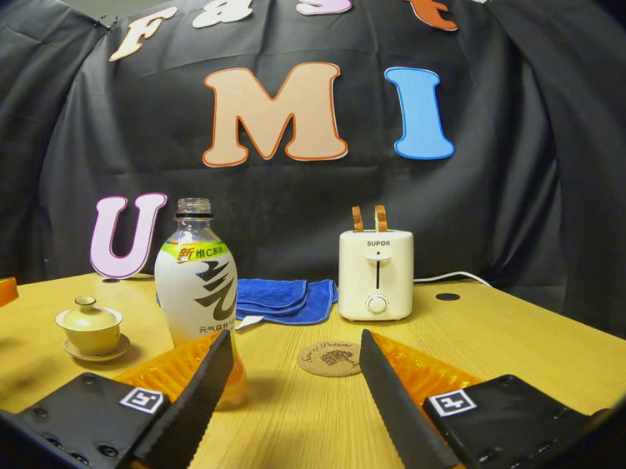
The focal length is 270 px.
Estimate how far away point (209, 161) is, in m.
0.684
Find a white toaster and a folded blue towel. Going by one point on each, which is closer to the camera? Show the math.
White toaster: at (376, 273), depth ≈ 41.5 cm
Folded blue towel: at (279, 297), depth ≈ 52.1 cm
Depths: 41.5 < 52.1
Answer: white toaster
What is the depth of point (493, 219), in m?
0.713
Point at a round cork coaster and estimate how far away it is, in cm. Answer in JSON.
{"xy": [330, 358], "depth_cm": 29.8}
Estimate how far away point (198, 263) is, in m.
0.168
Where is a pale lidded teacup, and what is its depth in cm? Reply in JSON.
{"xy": [90, 327], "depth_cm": 20.3}
